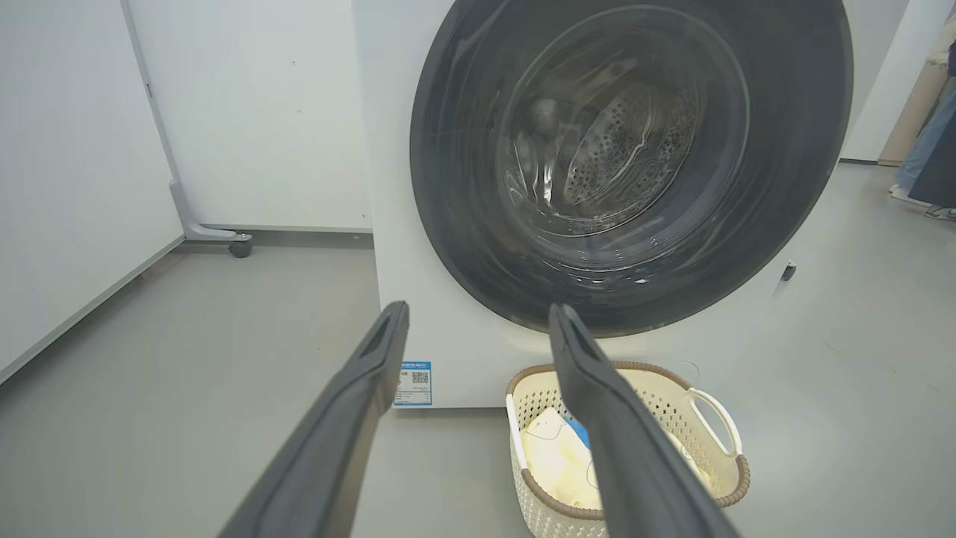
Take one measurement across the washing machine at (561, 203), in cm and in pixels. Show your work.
Actual size ≈ 52.4 cm
Edges: (372, 203), (813, 203)
Size in the image = 813 − 372 = 441 px
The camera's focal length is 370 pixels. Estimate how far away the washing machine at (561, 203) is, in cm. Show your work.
Distance from the camera = focal length × actual size ÷ size in the image = 370 × 52.4 ÷ 441 = 44.0 cm
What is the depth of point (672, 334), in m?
0.574
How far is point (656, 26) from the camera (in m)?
0.374
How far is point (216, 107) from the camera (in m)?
0.945
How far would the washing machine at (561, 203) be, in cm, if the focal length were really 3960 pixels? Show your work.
Distance from the camera = focal length × actual size ÷ size in the image = 3960 × 52.4 ÷ 441 = 470.5 cm
